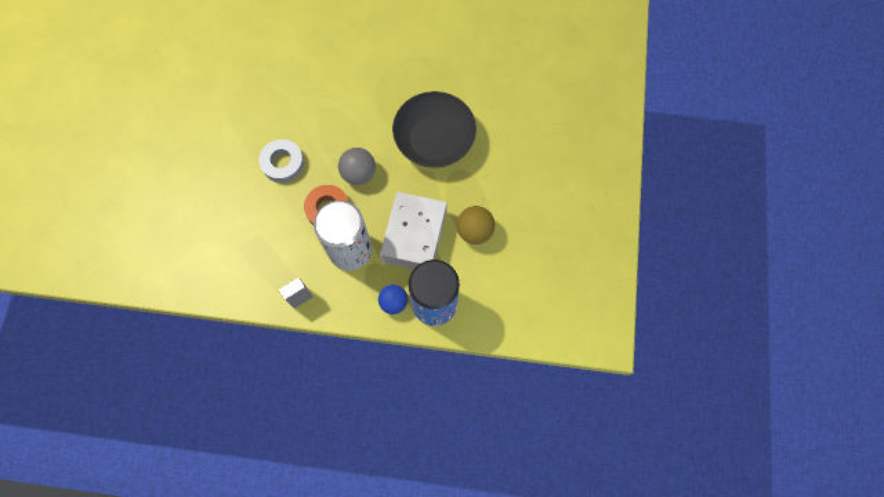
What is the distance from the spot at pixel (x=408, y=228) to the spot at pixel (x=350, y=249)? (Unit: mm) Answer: 108
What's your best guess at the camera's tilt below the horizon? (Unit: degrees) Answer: 73
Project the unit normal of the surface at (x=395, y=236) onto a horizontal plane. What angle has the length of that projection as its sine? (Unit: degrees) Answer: 0
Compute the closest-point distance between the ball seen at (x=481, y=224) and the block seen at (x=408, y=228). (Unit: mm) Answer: 20
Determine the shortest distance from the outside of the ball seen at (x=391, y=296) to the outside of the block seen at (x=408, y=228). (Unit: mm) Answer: 34
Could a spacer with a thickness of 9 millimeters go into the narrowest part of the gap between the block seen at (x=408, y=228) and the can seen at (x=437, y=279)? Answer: yes
